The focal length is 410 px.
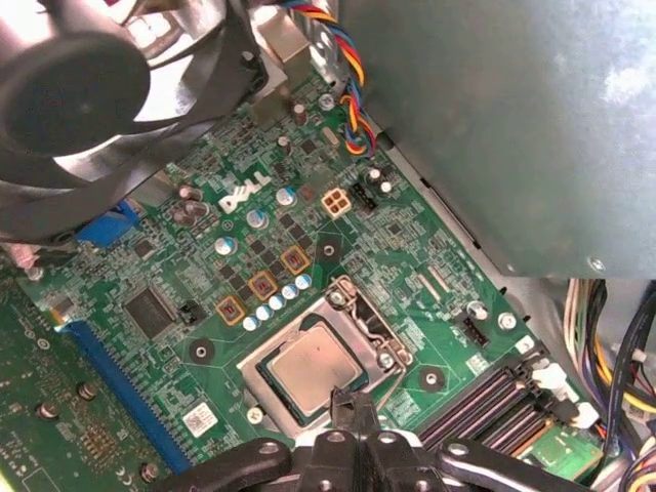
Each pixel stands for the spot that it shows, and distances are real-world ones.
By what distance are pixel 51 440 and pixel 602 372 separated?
21.7 cm

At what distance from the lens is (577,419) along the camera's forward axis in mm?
164

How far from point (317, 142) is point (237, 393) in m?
0.12

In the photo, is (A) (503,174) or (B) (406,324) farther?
(B) (406,324)

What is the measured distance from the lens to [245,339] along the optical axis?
185 mm

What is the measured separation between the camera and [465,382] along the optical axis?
0.601 feet

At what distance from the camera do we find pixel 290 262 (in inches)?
7.25

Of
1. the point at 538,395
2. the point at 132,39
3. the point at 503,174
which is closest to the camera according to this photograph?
the point at 132,39

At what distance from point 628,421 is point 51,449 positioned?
22.3cm

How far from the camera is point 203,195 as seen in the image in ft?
0.62

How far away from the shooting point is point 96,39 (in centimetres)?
8.3

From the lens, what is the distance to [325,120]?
0.19 metres

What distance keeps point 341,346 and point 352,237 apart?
0.163 feet

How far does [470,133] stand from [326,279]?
88mm

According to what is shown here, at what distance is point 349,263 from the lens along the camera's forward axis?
7.34 inches

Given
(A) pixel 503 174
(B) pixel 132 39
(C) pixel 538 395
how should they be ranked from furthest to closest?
(C) pixel 538 395, (A) pixel 503 174, (B) pixel 132 39

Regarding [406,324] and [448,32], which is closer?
[448,32]

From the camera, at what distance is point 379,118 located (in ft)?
0.62

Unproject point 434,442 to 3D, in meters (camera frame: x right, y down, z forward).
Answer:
(0.046, 0.084, 0.177)

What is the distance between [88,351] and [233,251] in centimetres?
7.6

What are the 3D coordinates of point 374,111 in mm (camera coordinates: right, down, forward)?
(22, -66, 190)

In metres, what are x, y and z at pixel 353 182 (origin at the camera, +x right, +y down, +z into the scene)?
(0.011, -0.031, 0.188)

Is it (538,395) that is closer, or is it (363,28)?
(363,28)
